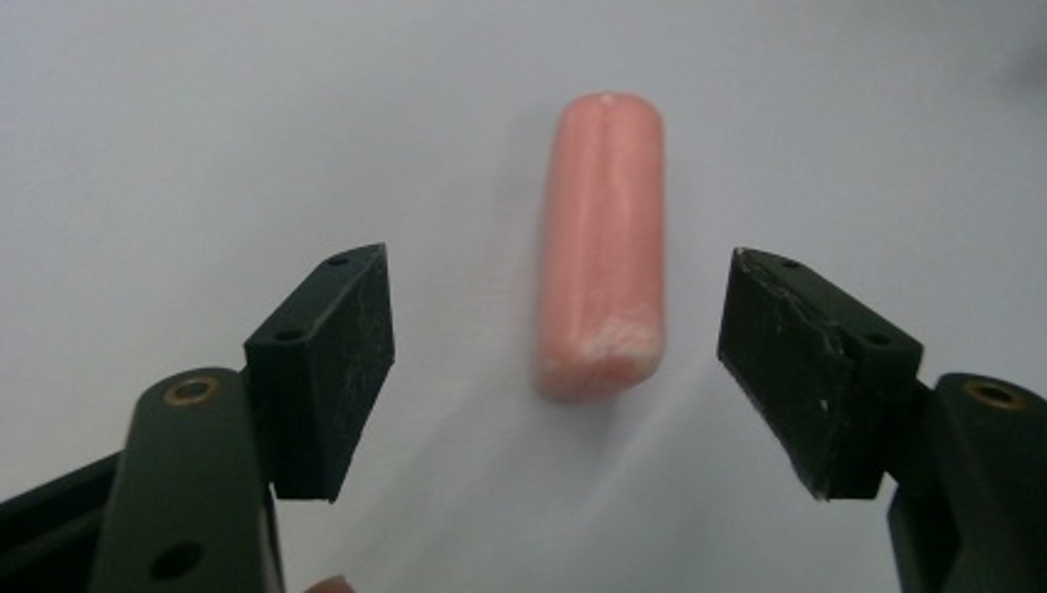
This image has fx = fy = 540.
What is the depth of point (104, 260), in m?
0.177
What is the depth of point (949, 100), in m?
0.210
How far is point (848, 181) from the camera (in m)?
0.196
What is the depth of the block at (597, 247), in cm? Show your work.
Physical size ≈ 3.0 cm
Edges: (542, 247), (663, 247)
Size in the image = 663 − 542 = 121 px
Depth = focal length × physical size / size in the image = 540 × 3.0 / 121 = 13.4 cm
